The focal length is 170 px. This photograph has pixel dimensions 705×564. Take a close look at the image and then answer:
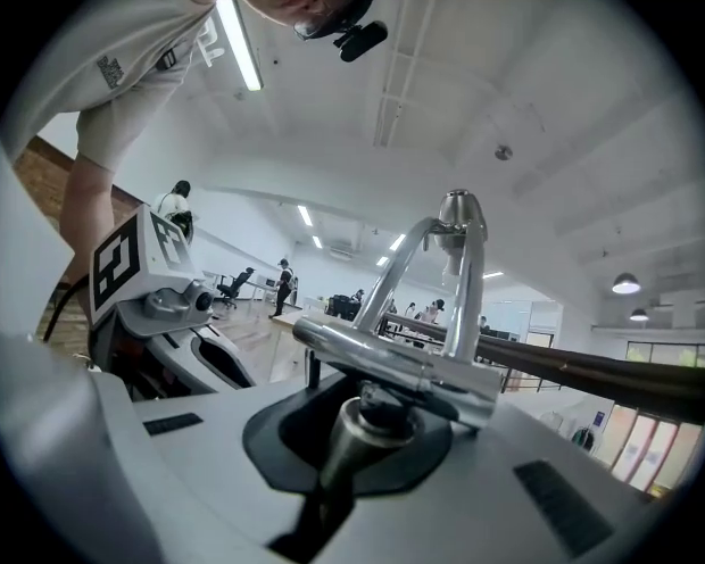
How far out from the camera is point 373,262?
17.764ft

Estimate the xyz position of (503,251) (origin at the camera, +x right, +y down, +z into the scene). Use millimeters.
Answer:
(2557, -513, 2330)

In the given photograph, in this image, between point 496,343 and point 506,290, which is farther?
point 506,290

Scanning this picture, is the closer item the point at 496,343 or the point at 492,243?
the point at 496,343

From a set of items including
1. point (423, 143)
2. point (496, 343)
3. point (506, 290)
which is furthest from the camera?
point (506, 290)

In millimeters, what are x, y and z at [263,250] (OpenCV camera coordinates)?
(-2907, -1020, 5170)

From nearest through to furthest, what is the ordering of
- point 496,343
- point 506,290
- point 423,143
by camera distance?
point 496,343
point 423,143
point 506,290

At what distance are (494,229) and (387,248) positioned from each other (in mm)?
3012

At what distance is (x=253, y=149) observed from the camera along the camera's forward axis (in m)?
2.28

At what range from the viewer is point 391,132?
1960mm

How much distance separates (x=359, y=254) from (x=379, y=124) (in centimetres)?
377.2

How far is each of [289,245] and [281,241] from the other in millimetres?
420

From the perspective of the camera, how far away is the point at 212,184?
226.2 centimetres

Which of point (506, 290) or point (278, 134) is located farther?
point (506, 290)

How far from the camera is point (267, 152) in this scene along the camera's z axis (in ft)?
7.49

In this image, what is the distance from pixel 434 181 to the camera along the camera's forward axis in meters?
2.30

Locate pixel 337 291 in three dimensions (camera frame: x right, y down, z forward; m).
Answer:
(-0.506, 0.320, 5.615)

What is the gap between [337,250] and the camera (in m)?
5.28

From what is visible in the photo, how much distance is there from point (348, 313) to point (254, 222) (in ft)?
12.30

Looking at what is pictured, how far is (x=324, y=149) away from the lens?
7.517ft

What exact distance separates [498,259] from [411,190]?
1853mm

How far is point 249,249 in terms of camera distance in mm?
4584

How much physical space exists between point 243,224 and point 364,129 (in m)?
3.80
